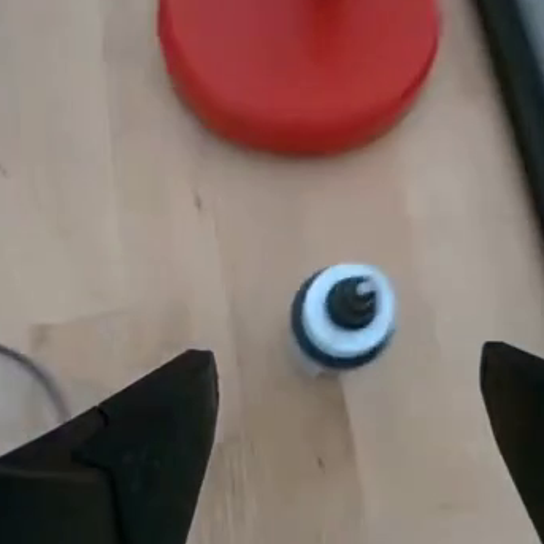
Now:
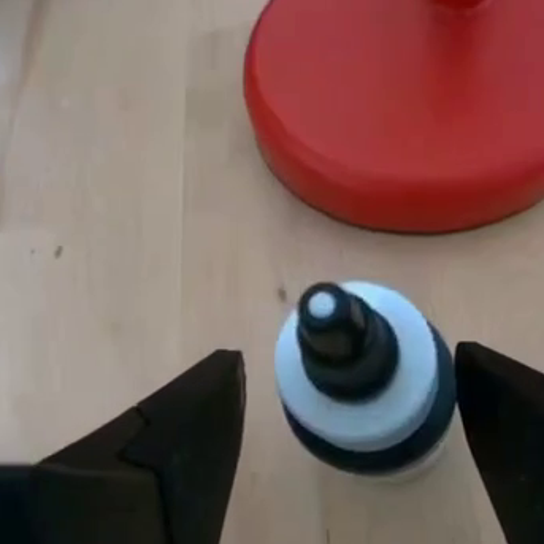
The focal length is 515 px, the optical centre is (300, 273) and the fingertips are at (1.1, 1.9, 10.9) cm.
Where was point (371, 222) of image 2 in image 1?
[266, 150]
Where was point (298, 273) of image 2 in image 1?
[211, 189]
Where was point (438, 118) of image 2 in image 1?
[314, 71]
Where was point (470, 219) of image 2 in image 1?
[337, 149]
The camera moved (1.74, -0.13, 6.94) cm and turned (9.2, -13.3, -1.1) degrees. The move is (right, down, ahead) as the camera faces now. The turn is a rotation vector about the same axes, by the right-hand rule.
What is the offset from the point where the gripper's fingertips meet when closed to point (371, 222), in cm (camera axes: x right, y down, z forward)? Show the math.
In image 1: (266, 150)
Lens distortion: small, but the shift is too small to rely on once the turn is undone
Estimated depth ≈ 18.9 cm
Right of the camera = (x - centre x) * depth / focal length = (371 - 300) * 18.9 / 515 = 2.6 cm
Down from the camera = (y - centre y) * depth / focal length = (222 - 273) * 18.9 / 515 = -1.9 cm
From the fingertips = (right, down, depth) - fingertips = (2.6, -1.9, 18.9) - (1.1, 1.9, 10.9) = (1.5, -3.8, 8.0) cm
Is that point where the fingertips would close? no
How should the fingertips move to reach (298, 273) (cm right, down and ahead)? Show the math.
In image 1: (211, 189)
Lens distortion: small
Without the rotation = (211, 189) rotated by (-9.2, 13.3, 1.1) degrees = (333, 273)
Disparity in x = 333 - 298 = 35 px
Pixels from centre = 333 - 300 = 33 px
Depth = (focal length * move right - pixels from centre * move ahead) / disparity = (515 * 1.74 - 33 * 6.94) / 35 = (896.1 - 229.02) / 35 = 667.08 / 35 = 19.1 cm
Right of the camera = (x - centre x) * depth / focal length = (298 - 300) * 19.1 / 515 = -0.1 cm
Down from the camera = (y - centre y) * depth / focal length = (273 - 273) * 19.1 / 515 = 0.0 cm
From the fingertips = (right, down, depth) - fingertips = (-0.1, 0.0, 19.1) - (1.1, 1.9, 10.9) = (-1.2, -1.9, 8.2) cm
Is that point where the fingertips would close? no
